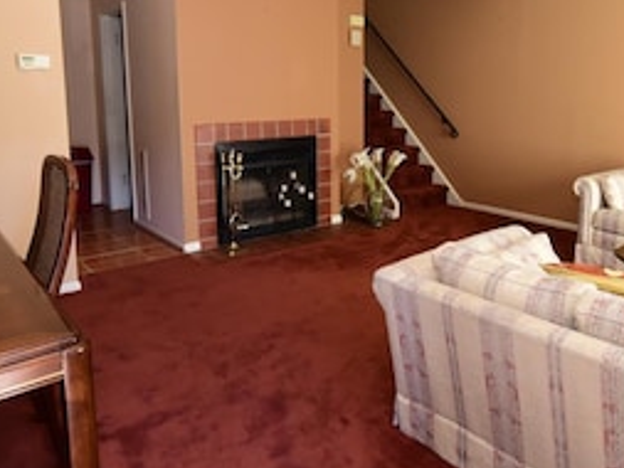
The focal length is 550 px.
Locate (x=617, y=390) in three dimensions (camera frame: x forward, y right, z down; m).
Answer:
(1.28, 0.73, 0.36)

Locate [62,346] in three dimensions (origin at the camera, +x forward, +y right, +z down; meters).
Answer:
(1.32, -0.52, 0.22)

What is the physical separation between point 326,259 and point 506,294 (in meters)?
2.53

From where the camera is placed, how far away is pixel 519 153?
15.9ft

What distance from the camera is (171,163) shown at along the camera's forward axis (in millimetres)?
4376

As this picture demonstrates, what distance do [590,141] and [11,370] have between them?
433cm

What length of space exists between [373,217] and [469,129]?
1.42 metres

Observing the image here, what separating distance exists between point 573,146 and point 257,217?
9.02 feet

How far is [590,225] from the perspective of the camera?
3.60 m

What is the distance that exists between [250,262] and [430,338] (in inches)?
96.4

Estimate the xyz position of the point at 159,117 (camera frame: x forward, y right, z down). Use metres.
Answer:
(4.46, -1.17, -0.98)

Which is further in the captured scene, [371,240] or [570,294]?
[371,240]

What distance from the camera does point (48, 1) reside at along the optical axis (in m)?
3.19

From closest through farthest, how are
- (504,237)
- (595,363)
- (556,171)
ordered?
(595,363) < (504,237) < (556,171)

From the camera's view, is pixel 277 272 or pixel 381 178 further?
pixel 381 178

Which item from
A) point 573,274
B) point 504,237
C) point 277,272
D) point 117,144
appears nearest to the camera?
point 573,274

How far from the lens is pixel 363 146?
18.1 ft

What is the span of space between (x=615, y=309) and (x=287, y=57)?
3.65m

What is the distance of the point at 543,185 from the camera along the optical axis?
4.73 metres

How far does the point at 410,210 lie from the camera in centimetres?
546

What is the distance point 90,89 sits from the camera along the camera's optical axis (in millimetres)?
5811

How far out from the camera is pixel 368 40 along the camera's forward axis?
623cm
